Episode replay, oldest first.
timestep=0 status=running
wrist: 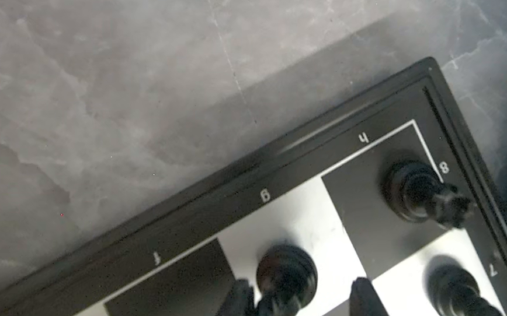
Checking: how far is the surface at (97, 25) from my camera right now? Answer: Roughly 14.1 centimetres
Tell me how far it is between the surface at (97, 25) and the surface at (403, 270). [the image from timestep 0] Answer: Roughly 12.9 centimetres
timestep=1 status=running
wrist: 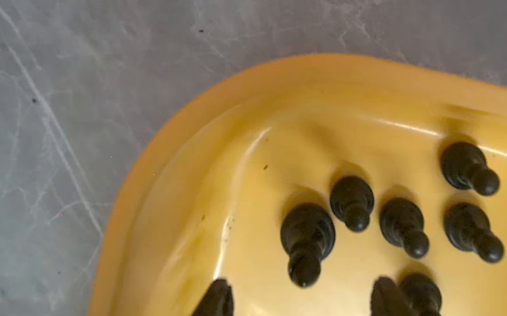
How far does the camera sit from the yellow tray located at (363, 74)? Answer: Roughly 7.6 centimetres
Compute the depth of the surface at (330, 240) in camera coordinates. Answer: Roughly 14.6 centimetres
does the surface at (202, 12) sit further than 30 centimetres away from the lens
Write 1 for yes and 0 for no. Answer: 0
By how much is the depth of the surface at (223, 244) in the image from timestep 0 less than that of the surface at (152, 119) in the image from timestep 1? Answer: 2.9 centimetres
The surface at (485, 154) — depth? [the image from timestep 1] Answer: Roughly 13.4 centimetres
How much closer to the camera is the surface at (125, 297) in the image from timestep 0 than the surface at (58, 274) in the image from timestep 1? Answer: 4.8 centimetres
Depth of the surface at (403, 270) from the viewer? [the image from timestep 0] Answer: Roughly 12.9 centimetres
